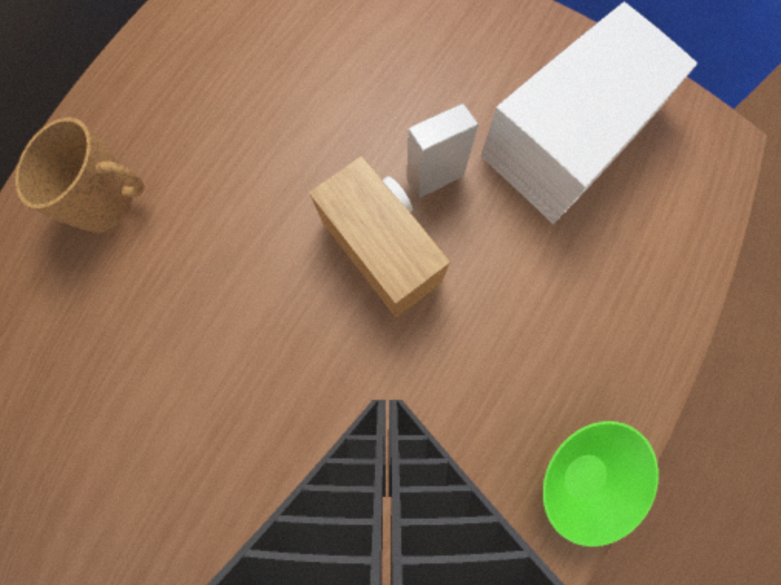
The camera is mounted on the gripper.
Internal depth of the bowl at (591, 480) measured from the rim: 37 millimeters
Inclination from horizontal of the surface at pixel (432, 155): 89 degrees
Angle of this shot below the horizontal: 78 degrees
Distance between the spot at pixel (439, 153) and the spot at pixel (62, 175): 355 millimeters
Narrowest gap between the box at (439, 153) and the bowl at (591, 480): 226 millimeters
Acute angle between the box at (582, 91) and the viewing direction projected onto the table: 51 degrees
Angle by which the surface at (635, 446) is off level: 55 degrees
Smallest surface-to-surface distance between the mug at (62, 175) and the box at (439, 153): 228 millimeters
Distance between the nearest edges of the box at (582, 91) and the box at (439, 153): 24 millimeters
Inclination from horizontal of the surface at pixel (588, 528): 54 degrees
